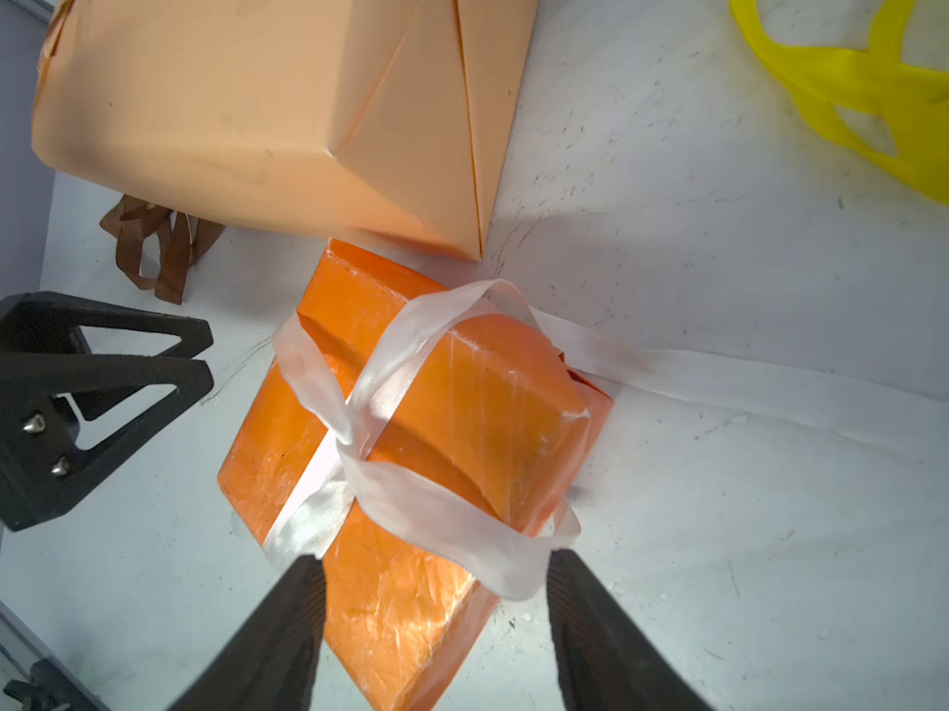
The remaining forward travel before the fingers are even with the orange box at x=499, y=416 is 0.05 m.
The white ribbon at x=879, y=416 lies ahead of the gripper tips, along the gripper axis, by 0.06 m.
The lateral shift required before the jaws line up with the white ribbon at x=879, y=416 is 0.17 m right.
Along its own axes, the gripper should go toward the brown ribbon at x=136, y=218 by 0.28 m left and 0.02 m up.
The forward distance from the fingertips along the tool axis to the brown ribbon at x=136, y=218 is 0.33 m.
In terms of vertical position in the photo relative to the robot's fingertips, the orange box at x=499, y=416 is further up.
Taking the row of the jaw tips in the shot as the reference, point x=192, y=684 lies below it.
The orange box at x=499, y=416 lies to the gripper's right.
